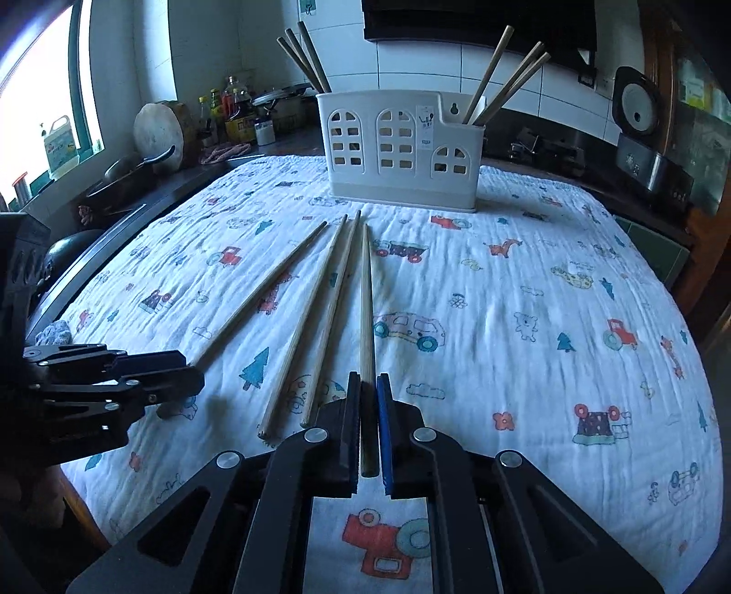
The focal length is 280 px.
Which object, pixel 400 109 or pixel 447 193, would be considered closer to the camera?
pixel 400 109

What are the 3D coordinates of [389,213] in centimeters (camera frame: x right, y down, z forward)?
(2.9, -11.4, 31.3)

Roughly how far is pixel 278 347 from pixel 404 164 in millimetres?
245

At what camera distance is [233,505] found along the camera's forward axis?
0.167 ft

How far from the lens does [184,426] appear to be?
0.139 meters

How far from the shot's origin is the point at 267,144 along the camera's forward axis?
31.57 inches

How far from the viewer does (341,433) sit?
79 mm

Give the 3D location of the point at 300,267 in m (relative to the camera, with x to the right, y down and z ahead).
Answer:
(-0.056, -0.039, 0.243)

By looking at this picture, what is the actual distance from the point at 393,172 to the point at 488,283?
179 millimetres

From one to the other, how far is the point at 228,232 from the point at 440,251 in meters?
0.247

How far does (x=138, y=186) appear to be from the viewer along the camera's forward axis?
637 millimetres

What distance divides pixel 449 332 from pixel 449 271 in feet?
0.220

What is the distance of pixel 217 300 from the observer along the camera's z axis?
22.0cm

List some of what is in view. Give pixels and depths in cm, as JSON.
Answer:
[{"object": "white utensil holder", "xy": [402, 156], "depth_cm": 28.4}]

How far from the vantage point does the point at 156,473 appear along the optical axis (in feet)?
0.376

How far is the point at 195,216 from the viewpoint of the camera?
0.366 metres

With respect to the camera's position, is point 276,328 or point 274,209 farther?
point 274,209
